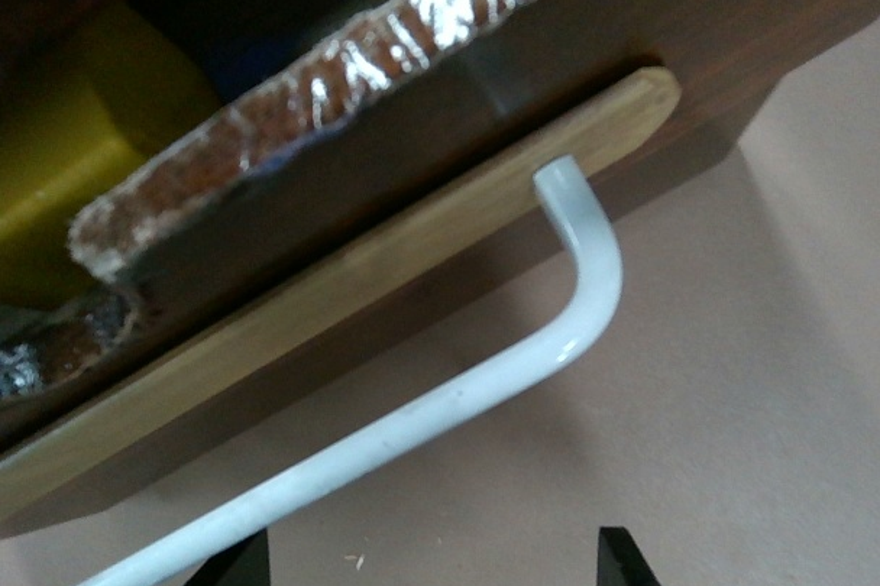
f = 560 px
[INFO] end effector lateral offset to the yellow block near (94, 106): left by 70 millimetres
